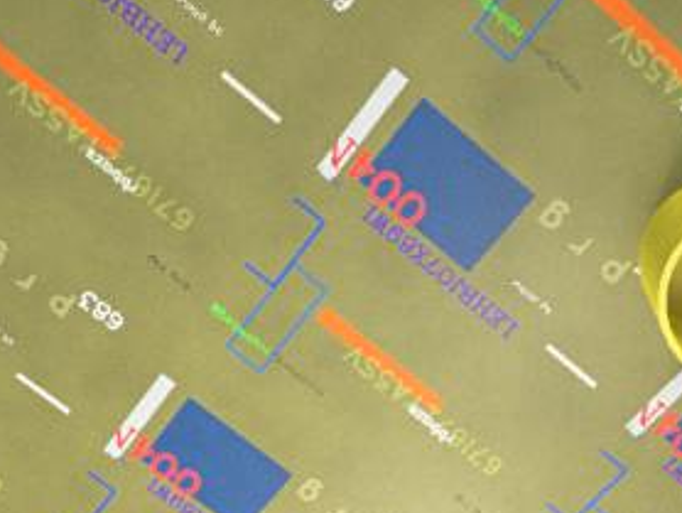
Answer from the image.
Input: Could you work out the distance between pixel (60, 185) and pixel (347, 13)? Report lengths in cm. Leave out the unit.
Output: 17.6
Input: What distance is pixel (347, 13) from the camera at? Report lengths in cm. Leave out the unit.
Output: 38.7
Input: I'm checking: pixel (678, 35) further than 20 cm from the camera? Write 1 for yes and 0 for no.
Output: 1
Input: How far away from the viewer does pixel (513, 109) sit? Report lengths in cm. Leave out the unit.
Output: 37.5
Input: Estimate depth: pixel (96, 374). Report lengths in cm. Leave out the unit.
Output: 46.7
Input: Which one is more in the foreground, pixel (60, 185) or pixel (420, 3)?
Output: pixel (420, 3)
